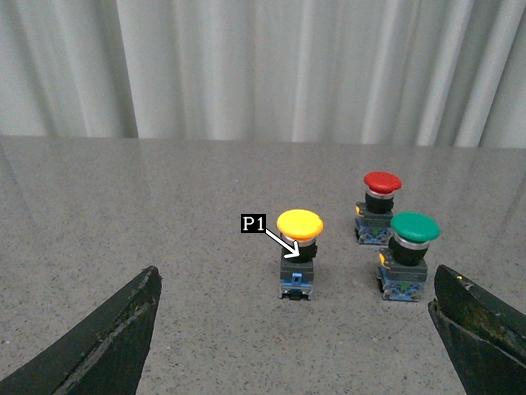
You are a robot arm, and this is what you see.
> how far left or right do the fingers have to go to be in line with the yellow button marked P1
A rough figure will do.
2 centimetres right, roughly.
